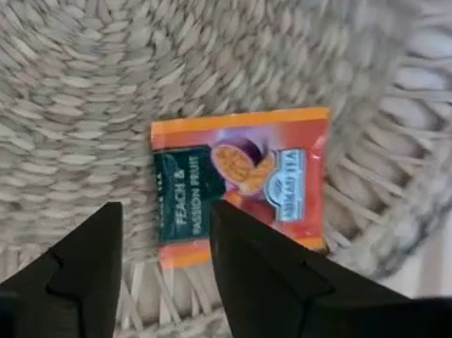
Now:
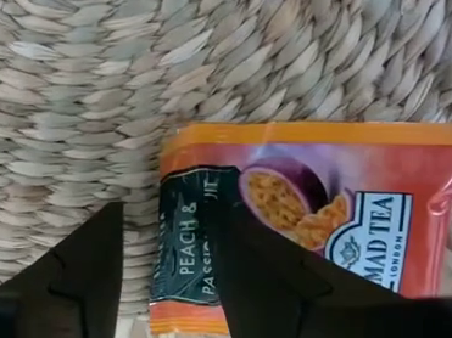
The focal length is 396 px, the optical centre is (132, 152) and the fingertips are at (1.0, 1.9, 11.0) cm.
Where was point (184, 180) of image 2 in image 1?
[175, 157]
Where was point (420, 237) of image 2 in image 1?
[310, 172]
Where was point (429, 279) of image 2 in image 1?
[317, 195]
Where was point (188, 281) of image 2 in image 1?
[182, 228]
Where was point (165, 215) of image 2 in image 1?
[162, 182]
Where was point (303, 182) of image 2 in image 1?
[249, 150]
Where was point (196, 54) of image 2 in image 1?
[177, 79]
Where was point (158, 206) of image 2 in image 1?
[157, 176]
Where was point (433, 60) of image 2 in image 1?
[305, 76]
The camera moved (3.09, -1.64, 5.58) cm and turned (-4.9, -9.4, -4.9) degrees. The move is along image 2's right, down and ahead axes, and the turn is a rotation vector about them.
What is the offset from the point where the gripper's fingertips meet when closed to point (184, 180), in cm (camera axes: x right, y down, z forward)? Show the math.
In image 1: (175, 157)
Lens distortion: small
With the camera's turn undone = (175, 157) rotated by (4.9, 9.4, 4.9) degrees = (244, 129)
Disparity in x = 244 - 184 = 60 px
Pixels from centre = 244 - 132 = 112 px
Depth = (focal length · move right - pixels from centre · move ahead) / disparity = (396 · 3.09 - 112 · 5.58) / 60 = (1223.64 - 624.96) / 60 = 598.68 / 60 = 10.0 cm
Right of the camera = (x - centre x) · depth / focal length = (184 - 132) · 10.0 / 396 = 1.3 cm
Down from the camera = (y - centre y) · depth / focal length = (180 - 152) · 10.0 / 396 = 0.7 cm
Offset = (right, down, depth) - fingertips = (1.3, 0.7, 10.0) - (1.0, 1.9, 11.0) = (0.3, -1.2, -1.0) cm
Between the fingers? maybe
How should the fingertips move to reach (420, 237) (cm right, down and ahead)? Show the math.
In image 1: (310, 172)
Lens distortion: small
With the camera's turn undone = (310, 172) rotated by (4.9, 9.4, 4.9) degrees = (393, 158)
Disparity in y = 158 - 237 = -79 px
Pixels from centre = 158 - 152 = 6 px
Depth = (focal length · move down - pixels from centre · move ahead) / disparity = (396 · (-1.64) - 6 · 5.58) / (-79) = (-649.44 - 33.48) / (-79) = -682.92 / (-79) = 8.6 cm
Right of the camera = (x - centre x) · depth / focal length = (420 - 132) · 8.6 / 396 = 6.3 cm
Down from the camera = (y - centre y) · depth / focal length = (237 - 152) · 8.6 / 396 = 1.8 cm
Offset = (right, down, depth) - fingertips = (6.3, 1.8, 8.6) - (1.0, 1.9, 11.0) = (5.3, -0.1, -2.4) cm
Between the fingers? no
